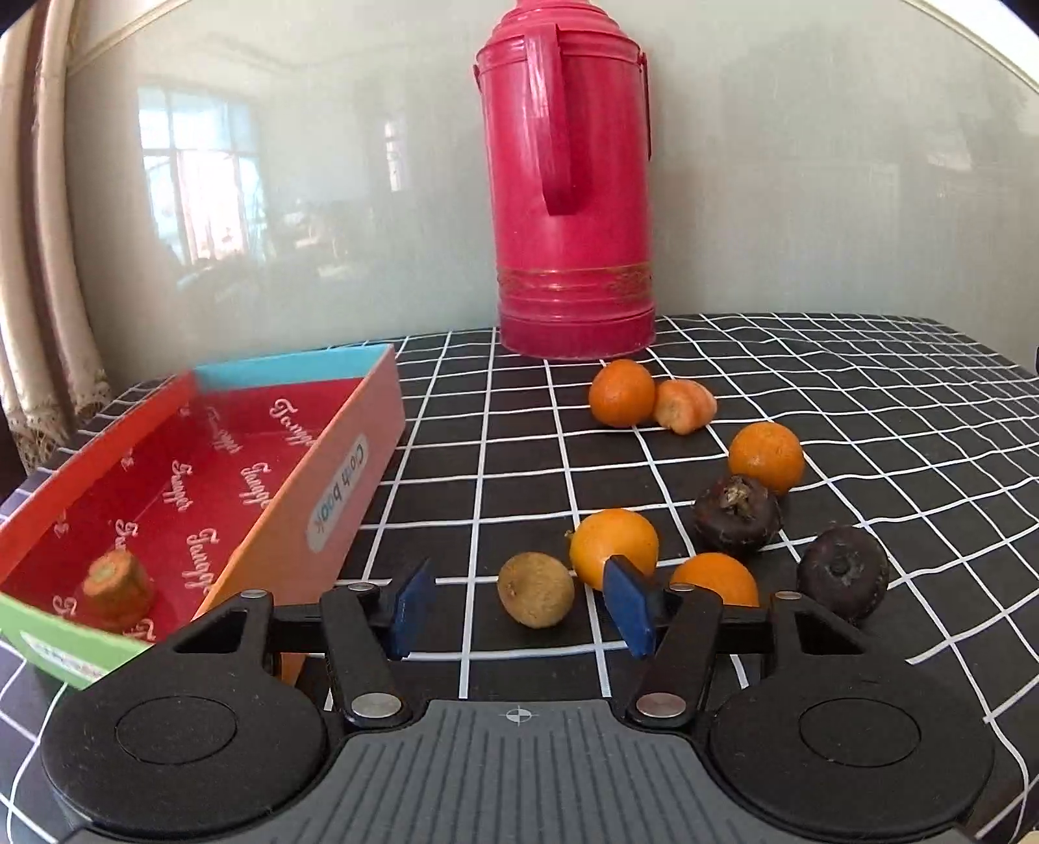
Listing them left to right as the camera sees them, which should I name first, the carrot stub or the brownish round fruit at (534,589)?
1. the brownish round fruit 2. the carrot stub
2
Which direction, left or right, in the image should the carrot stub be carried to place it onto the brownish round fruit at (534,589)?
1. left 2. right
2
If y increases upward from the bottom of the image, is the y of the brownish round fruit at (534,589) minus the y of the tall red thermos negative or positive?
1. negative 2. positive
1
